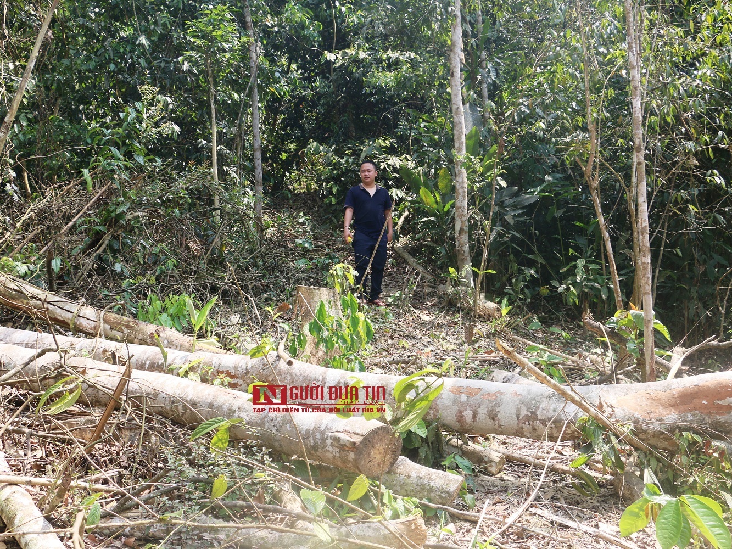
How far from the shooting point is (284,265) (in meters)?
6.77

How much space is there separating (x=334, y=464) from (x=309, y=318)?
1.61m

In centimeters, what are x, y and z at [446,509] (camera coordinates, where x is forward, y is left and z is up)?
(257, -36, -105)

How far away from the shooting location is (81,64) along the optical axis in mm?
6452

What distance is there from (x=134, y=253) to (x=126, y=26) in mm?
3365

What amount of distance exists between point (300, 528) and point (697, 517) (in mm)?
1433

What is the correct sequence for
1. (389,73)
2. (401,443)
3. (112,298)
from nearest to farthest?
(401,443) → (112,298) → (389,73)

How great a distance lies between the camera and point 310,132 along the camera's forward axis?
388 inches

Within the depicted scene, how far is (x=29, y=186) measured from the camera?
617cm

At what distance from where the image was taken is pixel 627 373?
4312 millimetres

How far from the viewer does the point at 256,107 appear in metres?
7.25

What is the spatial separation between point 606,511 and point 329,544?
1.57 meters

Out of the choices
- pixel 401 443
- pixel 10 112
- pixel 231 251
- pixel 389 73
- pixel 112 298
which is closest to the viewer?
pixel 401 443

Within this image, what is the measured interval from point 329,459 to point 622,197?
5.19m

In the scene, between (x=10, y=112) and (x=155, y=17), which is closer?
(x=10, y=112)

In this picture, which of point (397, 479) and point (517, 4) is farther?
point (517, 4)

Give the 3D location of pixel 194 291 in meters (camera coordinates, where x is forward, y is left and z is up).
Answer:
(5.57, 1.68, -0.17)

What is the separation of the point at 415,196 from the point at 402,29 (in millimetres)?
2439

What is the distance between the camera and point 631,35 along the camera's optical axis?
374 cm

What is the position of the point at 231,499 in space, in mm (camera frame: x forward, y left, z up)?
(2564, 606, -1011)

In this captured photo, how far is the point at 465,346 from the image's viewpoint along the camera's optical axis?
5.29 m

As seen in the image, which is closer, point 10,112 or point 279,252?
point 10,112

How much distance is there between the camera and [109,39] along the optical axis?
676 centimetres
